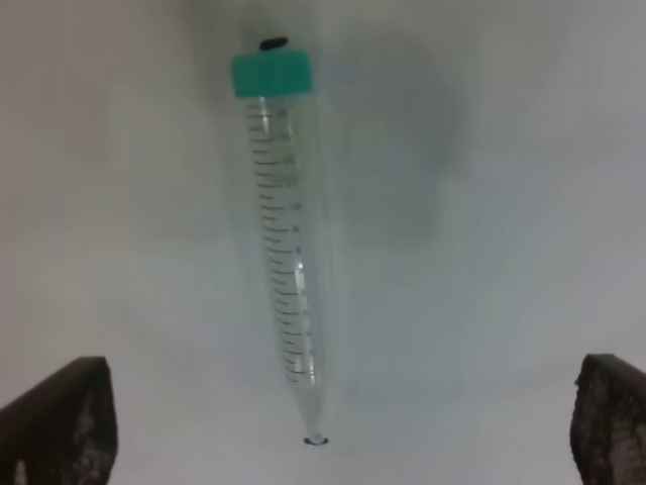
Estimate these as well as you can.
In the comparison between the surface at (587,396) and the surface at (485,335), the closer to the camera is the surface at (587,396).
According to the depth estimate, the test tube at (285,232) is 19.7 centimetres from the camera.
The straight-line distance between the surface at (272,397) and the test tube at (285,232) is 5.8 centimetres.
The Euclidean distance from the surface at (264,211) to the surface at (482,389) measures 9.4 centimetres.
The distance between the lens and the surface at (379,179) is 19.2 centimetres.
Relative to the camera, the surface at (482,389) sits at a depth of 20.6 centimetres.
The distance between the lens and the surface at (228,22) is 18.3 centimetres.
